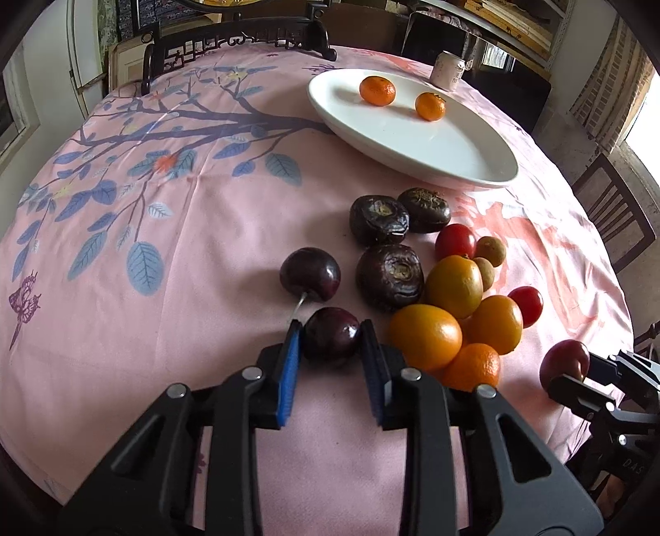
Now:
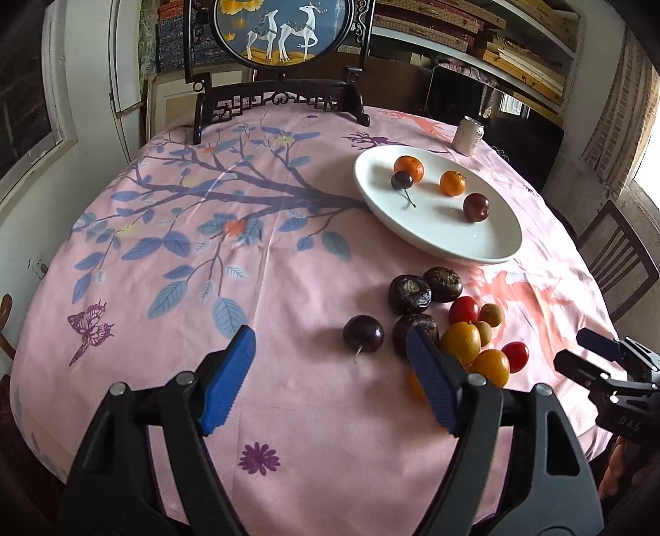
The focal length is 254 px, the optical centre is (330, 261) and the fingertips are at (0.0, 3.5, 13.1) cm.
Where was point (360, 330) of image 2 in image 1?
[303, 272]
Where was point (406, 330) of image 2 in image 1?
[375, 268]
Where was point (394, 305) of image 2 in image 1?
[357, 233]
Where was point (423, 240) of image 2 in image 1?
[395, 153]
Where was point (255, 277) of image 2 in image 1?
[178, 213]
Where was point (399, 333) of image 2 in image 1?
[367, 270]
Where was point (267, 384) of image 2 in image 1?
[185, 353]
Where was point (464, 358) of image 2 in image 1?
[461, 308]
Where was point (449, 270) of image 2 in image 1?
[431, 192]
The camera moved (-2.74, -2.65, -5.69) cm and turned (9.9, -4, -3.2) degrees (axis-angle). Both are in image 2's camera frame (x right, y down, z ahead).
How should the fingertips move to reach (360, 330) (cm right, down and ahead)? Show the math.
In image 1: (303, 272)
Lens distortion: small
With the camera's turn undone = (303, 272) rotated by (-9.9, 4, 3.2) degrees = (319, 316)
Shift in x = 319 − 360 = -41 px
Pixels from centre = 319 − 330 = -11 px
Depth = (focal length × move right − pixels from centre × move ahead) / shift = (254 × (-2.74) − (-11) × (-5.69)) / (-41) = (-695.96 − 62.59) / (-41) = -758.55 / (-41) = 18.5 cm
Right of the camera ≈ 2.3 cm
Down from the camera ≈ 5.2 cm
From the fingertips = (right, down, depth) − fingertips = (2.3, 5.2, 18.5) − (0.0, 3.5, 13.1) = (2.3, 1.7, 5.4) cm
Would closing now pinch that exact spot? no
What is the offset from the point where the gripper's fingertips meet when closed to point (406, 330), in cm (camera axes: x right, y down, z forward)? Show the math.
In image 1: (375, 268)
Lens distortion: too large to triangulate
Depth ≈ 18.9 cm
Right of the camera ≈ 6.0 cm
Down from the camera ≈ 5.4 cm
From the fingertips = (right, down, depth) − fingertips = (6.0, 5.4, 18.9) − (0.0, 3.5, 13.1) = (6.0, 1.9, 5.8) cm
Would closing now pinch that exact spot? no
